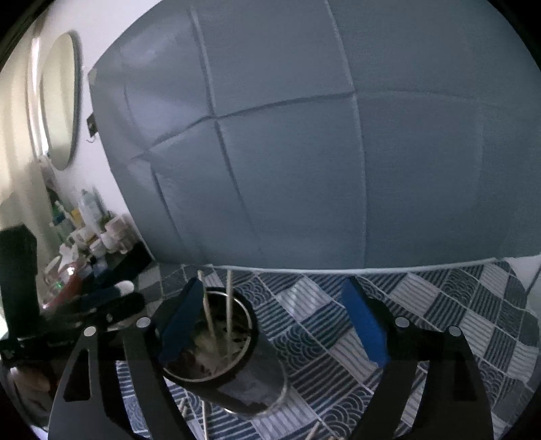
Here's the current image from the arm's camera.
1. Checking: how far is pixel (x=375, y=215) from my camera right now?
Roughly 0.301 m
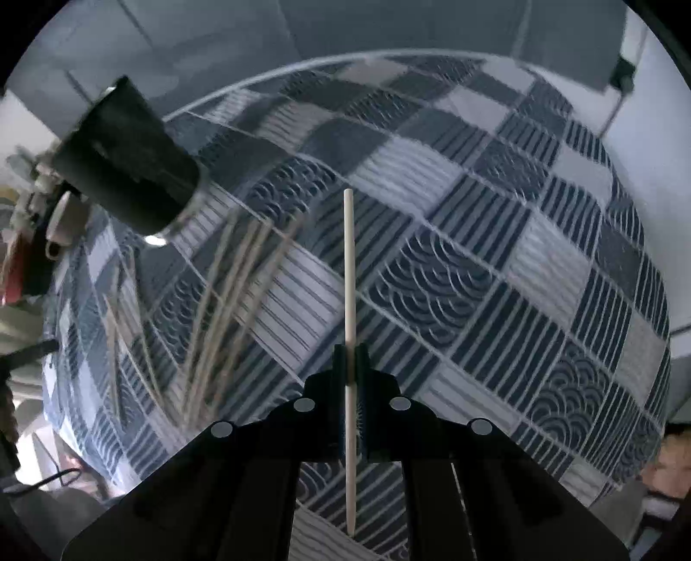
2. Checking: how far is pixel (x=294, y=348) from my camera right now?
Roughly 0.184 m
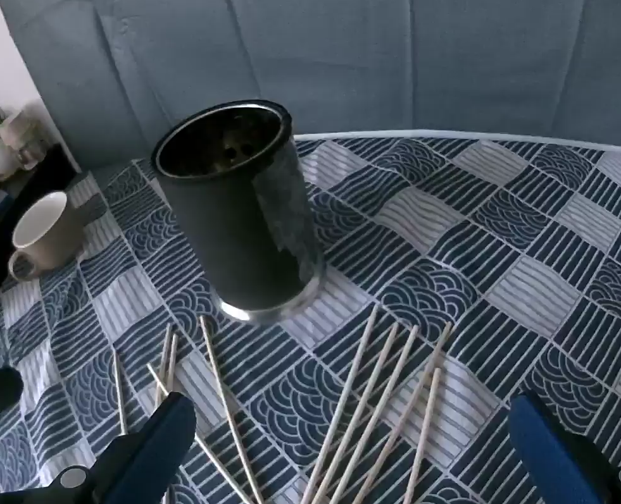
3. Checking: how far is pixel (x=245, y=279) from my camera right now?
Roughly 0.317 m
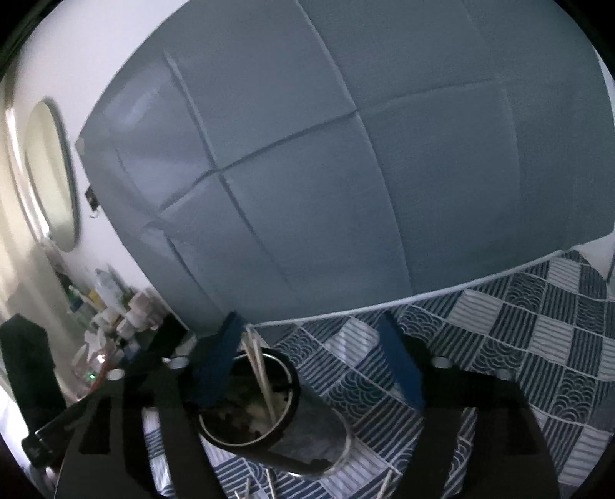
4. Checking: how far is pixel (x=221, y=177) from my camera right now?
Roughly 0.321 m
